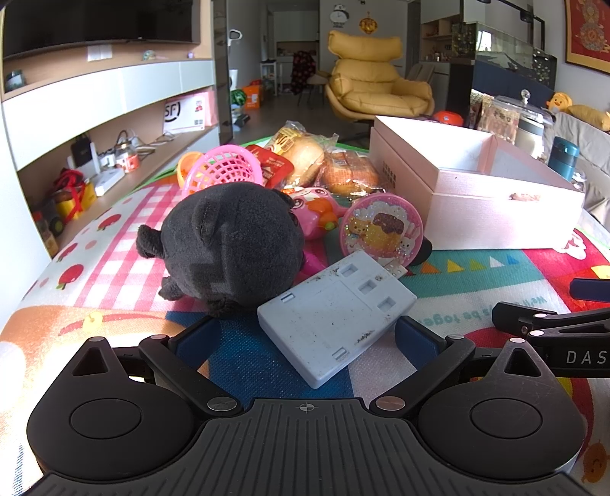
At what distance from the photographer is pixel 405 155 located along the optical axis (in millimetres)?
233

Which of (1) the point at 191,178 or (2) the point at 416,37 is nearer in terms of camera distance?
(1) the point at 191,178

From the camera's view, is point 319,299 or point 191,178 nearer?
point 319,299

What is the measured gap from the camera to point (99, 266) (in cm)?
19.2

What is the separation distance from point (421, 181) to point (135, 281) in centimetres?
22.7

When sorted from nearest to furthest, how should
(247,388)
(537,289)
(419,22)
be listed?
(247,388)
(537,289)
(419,22)

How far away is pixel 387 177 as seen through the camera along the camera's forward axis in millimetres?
284

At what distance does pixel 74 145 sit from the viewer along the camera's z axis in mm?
874

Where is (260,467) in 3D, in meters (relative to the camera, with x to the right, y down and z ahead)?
(-0.008, 0.039, 0.040)

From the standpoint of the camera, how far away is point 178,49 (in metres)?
1.37

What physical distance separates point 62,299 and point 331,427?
0.741 ft

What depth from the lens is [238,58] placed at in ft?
10.42

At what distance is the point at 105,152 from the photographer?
3.659 feet

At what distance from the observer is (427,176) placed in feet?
0.64

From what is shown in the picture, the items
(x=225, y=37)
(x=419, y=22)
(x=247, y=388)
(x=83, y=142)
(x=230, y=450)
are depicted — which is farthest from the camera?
(x=419, y=22)

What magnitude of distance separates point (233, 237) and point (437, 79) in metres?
4.19

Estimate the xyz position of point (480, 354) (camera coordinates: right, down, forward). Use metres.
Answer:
(0.060, 0.036, 0.080)

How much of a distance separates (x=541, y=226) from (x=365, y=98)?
1719mm

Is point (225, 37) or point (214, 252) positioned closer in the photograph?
point (214, 252)

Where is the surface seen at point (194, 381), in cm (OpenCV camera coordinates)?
(-3.0, 3.6, 6.8)

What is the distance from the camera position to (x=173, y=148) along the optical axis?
140.5cm

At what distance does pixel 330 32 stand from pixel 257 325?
2526mm

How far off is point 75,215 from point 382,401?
3.689ft
